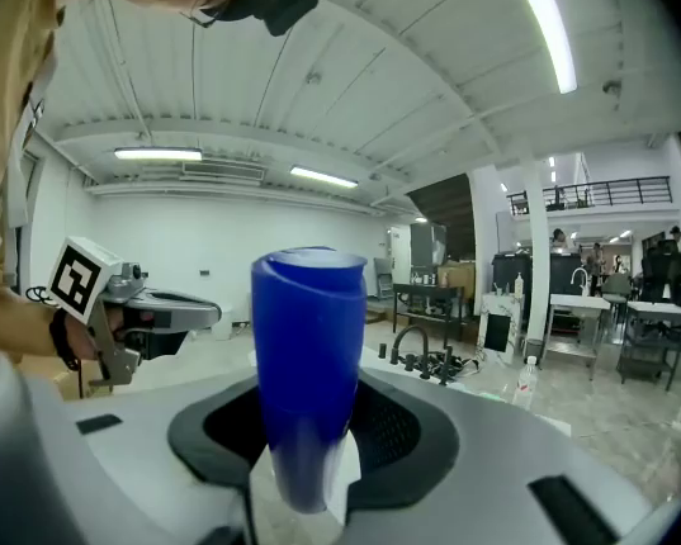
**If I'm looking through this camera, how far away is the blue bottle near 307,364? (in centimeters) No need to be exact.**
About 5 centimeters.

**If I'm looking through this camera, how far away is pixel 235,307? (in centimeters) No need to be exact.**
About 331 centimeters.

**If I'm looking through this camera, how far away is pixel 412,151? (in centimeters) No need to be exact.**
About 264 centimeters.

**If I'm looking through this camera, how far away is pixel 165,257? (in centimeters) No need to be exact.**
About 260 centimeters.

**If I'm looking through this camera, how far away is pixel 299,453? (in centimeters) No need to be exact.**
About 6 centimeters.

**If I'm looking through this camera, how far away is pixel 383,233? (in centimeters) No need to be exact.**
About 536 centimeters.

